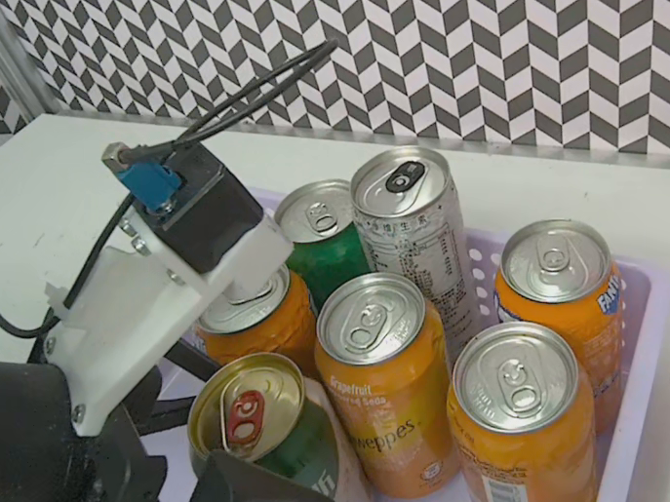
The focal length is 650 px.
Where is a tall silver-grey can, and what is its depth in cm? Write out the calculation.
Position in the image: (408, 220)
Endpoints: (373, 263), (467, 240)
Span in the image = sqrt((467 - 373)^2 + (263 - 240)^2) = 97 px
True span: about 5.4 cm
Distance from the camera = focal length * true span / span in the image = 650 * 5.4 / 97 = 36.2 cm
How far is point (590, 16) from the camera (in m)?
0.494
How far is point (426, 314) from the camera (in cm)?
32.0
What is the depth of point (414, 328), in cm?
30.8
